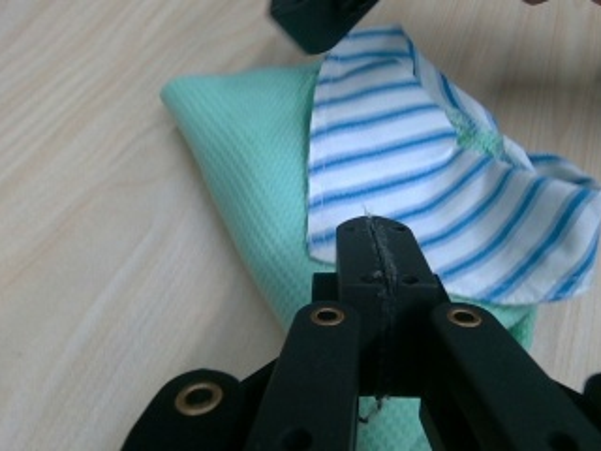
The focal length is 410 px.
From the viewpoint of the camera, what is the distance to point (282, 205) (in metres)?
0.148

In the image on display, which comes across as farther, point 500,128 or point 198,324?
point 500,128

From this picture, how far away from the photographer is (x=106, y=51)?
0.691 feet

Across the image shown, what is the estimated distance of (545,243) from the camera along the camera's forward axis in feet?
0.489

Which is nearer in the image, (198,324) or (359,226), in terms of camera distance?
(359,226)

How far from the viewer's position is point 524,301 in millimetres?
144

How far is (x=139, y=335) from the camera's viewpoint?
0.149 m

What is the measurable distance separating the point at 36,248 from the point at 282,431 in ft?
0.486

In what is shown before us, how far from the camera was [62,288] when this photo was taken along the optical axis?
0.154 metres

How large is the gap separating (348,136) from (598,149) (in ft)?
0.523

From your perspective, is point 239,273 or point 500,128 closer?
point 239,273

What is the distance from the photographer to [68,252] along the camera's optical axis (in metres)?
0.160

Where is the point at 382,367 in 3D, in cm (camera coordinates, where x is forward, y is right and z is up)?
(7.6, 1.6, -2.7)

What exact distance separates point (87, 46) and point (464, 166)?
0.628 feet

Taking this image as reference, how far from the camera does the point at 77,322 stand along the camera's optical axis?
0.149 metres

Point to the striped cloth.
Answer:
[425, 160]

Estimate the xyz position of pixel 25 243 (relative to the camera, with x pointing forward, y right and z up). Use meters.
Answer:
(0.160, -0.102, -0.007)

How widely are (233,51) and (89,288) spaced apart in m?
0.140
